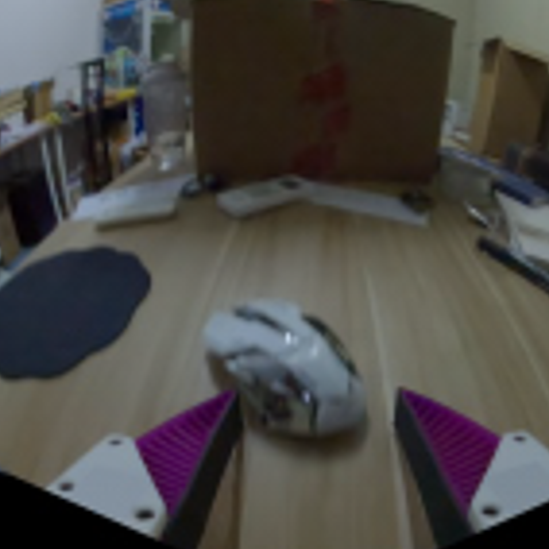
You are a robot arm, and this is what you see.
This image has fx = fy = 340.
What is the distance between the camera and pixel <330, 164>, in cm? 52.3 centimetres
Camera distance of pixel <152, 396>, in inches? 8.3 inches
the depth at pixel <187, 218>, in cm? 43.0 centimetres
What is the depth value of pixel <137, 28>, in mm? 2462 millimetres
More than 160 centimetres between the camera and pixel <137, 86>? Yes
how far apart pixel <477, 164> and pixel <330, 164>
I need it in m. 0.331 metres
